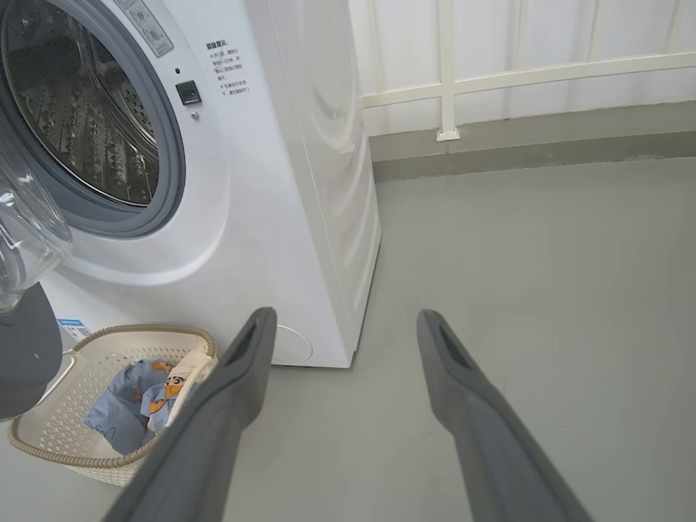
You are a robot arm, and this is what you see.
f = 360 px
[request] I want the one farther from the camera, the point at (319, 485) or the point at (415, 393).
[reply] In terms of distance to the camera, between the point at (319, 485) and the point at (415, 393) the larger belongs to the point at (415, 393).
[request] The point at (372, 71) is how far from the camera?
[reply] The point at (372, 71) lies at roughly 108.9 cm from the camera.
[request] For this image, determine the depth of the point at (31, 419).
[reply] The point at (31, 419) lies at roughly 48.7 cm from the camera.
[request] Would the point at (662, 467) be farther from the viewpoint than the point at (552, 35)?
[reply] no
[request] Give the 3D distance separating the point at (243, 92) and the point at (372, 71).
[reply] The 3D distance between the point at (243, 92) and the point at (372, 71) comes to 88.9 cm.
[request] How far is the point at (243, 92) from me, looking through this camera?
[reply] The estimated depth of the point at (243, 92) from the camera is 32.5 cm.
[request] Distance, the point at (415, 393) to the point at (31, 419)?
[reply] A string stretched from the point at (415, 393) to the point at (31, 419) would measure 56.4 cm.
